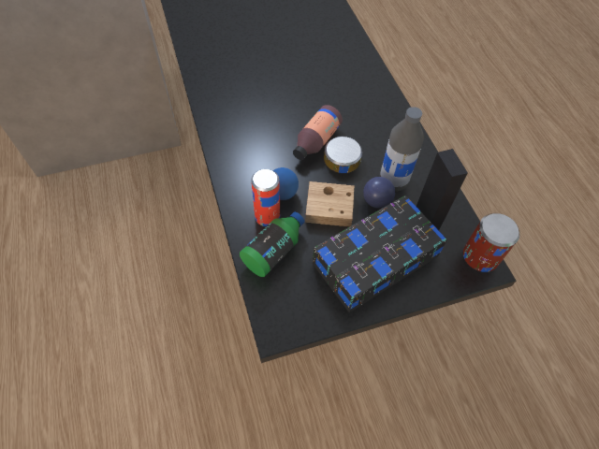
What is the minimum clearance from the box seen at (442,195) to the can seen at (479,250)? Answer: 6.0cm
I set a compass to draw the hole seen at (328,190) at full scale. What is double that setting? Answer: 2.3cm
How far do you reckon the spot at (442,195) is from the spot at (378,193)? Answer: 14.2cm
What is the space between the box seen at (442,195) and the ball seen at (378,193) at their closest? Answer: 4.9cm
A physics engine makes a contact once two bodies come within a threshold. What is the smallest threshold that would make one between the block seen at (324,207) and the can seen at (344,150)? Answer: 5.0cm
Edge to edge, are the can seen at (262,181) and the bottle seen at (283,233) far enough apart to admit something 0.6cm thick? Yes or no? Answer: Yes
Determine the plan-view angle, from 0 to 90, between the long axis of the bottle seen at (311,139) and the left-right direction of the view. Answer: 57°
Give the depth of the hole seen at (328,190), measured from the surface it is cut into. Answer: 2.7cm
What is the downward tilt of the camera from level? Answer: 58°
